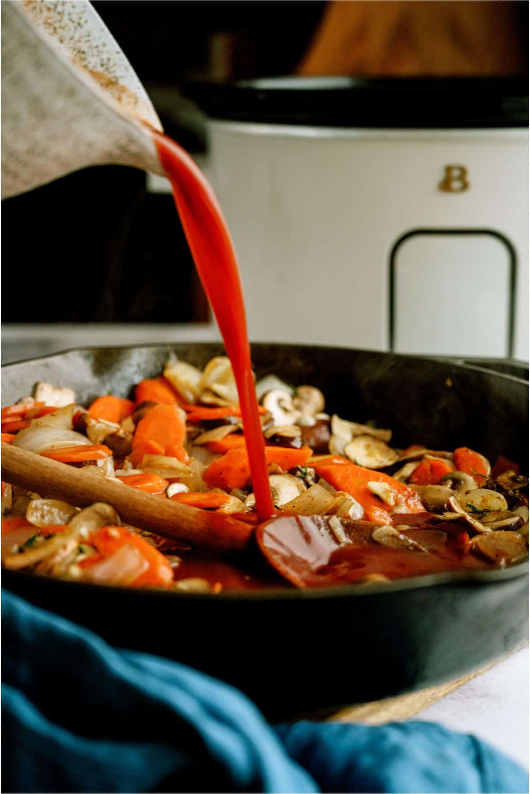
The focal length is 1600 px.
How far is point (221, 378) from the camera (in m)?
1.26
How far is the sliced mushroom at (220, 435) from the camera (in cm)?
119.4
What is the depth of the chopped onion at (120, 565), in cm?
85.3
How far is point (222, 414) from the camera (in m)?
1.22
